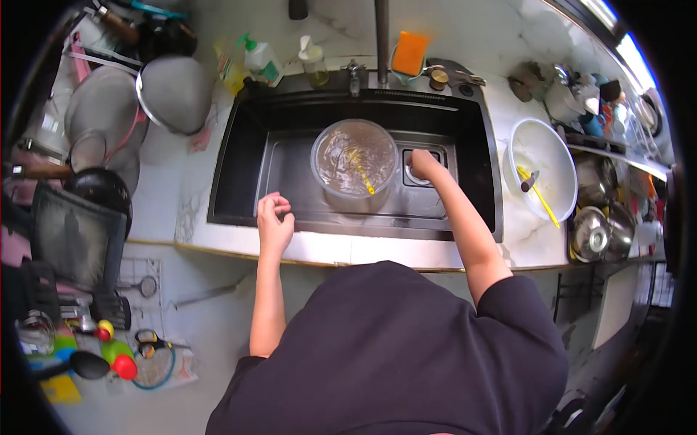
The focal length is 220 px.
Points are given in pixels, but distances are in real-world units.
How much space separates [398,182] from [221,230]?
1.833 ft

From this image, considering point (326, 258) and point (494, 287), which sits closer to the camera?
point (494, 287)

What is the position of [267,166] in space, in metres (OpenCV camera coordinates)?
(-0.276, -0.205, 0.781)

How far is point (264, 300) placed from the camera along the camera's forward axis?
1.173ft

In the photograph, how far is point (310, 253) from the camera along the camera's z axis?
1.539 ft

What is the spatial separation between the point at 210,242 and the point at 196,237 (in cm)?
6.0

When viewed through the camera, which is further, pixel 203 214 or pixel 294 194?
pixel 294 194

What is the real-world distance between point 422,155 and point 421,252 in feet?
0.688

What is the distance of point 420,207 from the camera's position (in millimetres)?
715

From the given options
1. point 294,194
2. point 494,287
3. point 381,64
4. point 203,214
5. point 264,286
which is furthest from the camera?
point 294,194

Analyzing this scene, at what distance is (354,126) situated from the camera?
0.614m

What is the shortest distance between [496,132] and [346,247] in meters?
0.496

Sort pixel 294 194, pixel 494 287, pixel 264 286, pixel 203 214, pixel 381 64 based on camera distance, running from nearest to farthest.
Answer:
1. pixel 494 287
2. pixel 264 286
3. pixel 381 64
4. pixel 203 214
5. pixel 294 194

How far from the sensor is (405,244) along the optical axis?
456 mm

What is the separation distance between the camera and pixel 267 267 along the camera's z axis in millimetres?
365

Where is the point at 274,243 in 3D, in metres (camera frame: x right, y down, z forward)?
(-0.113, 0.038, 0.366)

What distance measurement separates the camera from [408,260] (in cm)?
44.4

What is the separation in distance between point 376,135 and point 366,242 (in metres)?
0.329

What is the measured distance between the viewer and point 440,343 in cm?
16.3

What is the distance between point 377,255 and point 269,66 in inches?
22.44

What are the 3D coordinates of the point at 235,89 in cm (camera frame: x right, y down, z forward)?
(-34.7, -43.1, 57.5)

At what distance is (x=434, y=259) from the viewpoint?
0.444 m
